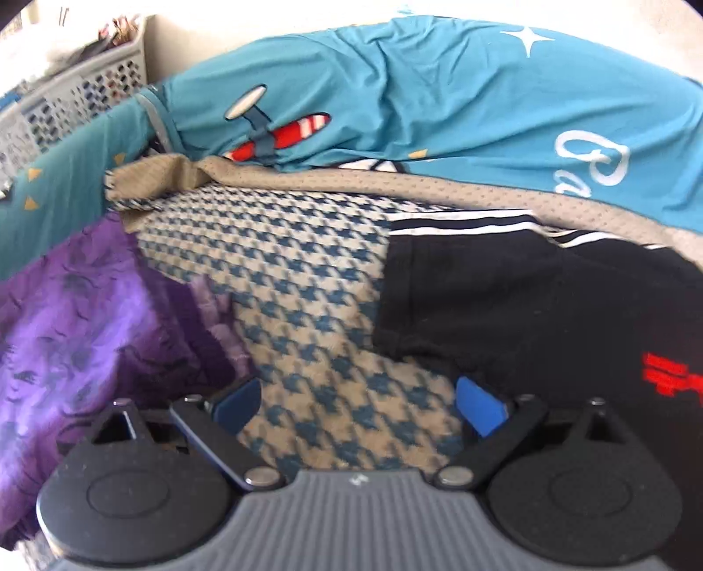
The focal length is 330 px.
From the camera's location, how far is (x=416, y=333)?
19.1 centimetres

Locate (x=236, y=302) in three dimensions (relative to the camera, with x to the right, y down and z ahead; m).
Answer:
(-0.094, 0.000, 0.239)

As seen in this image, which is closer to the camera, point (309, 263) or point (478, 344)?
point (478, 344)

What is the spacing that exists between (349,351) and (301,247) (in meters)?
0.112

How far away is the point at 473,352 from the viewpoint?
0.173m

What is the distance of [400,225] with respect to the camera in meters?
0.253

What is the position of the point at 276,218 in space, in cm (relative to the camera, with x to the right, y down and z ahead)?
(-8.0, -8.1, 30.2)

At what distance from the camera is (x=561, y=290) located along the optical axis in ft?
0.616

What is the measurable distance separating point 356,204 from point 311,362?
0.171 m

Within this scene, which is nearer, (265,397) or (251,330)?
(265,397)

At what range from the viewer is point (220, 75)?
1.075 ft

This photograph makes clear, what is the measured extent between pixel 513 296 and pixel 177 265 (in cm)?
28.7

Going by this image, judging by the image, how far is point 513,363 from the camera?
0.167 m

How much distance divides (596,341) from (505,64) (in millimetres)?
244

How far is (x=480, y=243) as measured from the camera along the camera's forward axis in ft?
0.739

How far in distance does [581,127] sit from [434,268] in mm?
207

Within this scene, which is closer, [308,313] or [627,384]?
[627,384]

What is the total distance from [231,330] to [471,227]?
0.622ft

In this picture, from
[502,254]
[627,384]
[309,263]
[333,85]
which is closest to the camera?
[627,384]

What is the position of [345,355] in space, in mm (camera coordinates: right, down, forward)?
(-8, 31, 195)

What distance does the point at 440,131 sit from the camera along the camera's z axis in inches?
10.96

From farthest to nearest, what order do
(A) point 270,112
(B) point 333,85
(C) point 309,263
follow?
(A) point 270,112
(B) point 333,85
(C) point 309,263

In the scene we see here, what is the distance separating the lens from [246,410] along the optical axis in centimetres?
12.1
